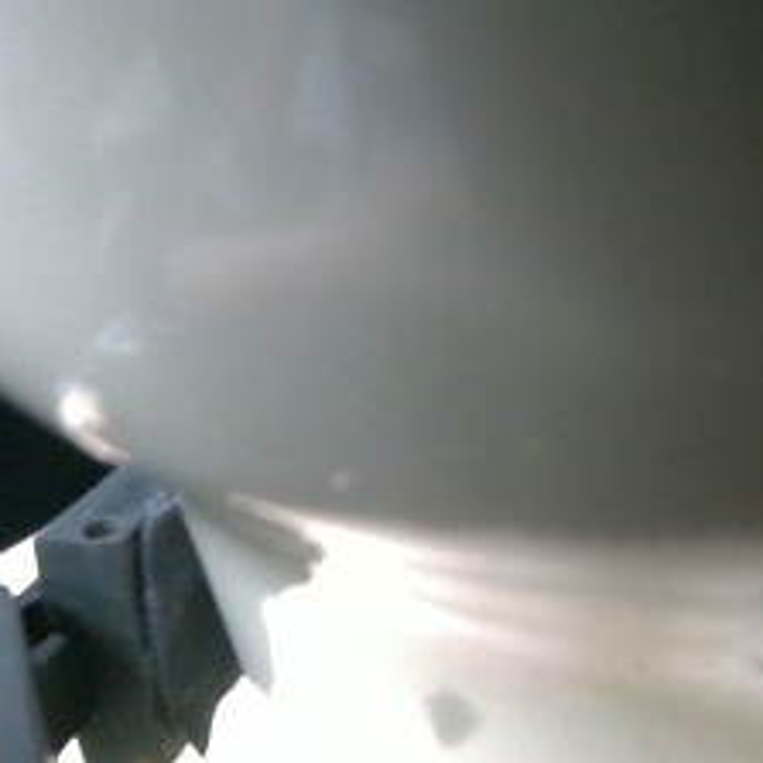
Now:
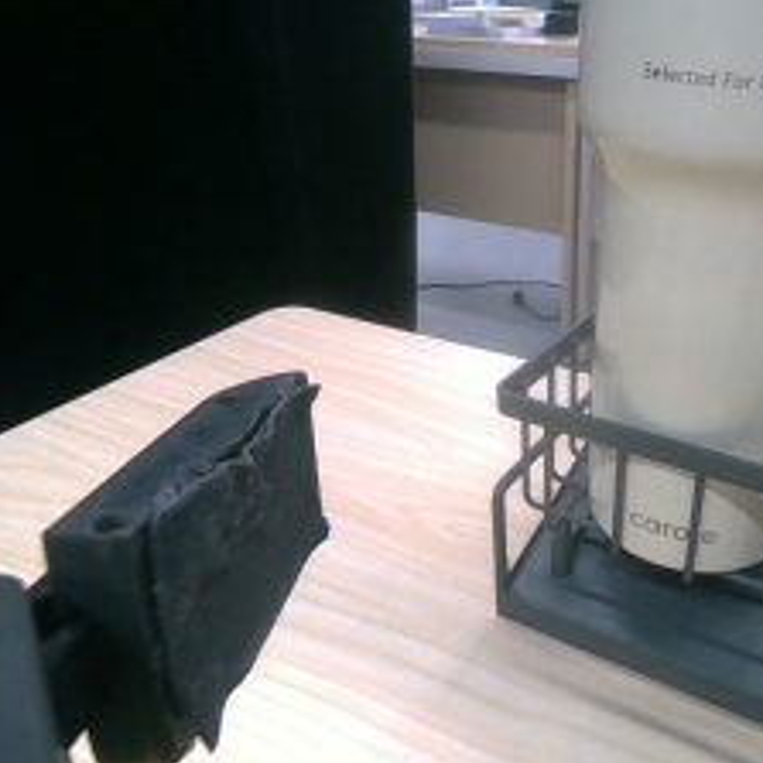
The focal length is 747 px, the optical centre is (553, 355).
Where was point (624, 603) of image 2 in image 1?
out of view
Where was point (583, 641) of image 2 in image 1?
out of view
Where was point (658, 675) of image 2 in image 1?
out of view
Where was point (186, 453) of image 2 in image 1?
on the gripper
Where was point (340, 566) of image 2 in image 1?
out of view
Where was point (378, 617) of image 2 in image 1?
out of view
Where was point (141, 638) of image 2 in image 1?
on the gripper
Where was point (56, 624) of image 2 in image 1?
on the gripper
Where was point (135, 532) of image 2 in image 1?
on the gripper
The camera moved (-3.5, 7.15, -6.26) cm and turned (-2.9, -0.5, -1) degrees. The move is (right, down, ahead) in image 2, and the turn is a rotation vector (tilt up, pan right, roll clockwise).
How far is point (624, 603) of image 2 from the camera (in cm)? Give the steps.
In image 1: out of view, so can't triangulate
Depth by eye ≈ 28.4 cm
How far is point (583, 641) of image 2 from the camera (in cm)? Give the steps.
In image 1: out of view, so can't triangulate
Depth by eye ≈ 28.2 cm
